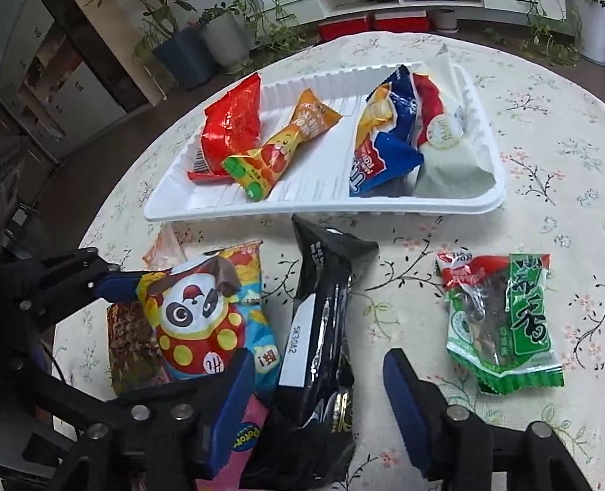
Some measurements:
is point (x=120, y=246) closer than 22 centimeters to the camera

no

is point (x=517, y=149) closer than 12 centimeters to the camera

no

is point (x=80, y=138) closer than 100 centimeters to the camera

no

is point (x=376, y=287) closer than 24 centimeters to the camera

yes

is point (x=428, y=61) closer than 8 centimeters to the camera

no

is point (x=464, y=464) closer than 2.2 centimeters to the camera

no

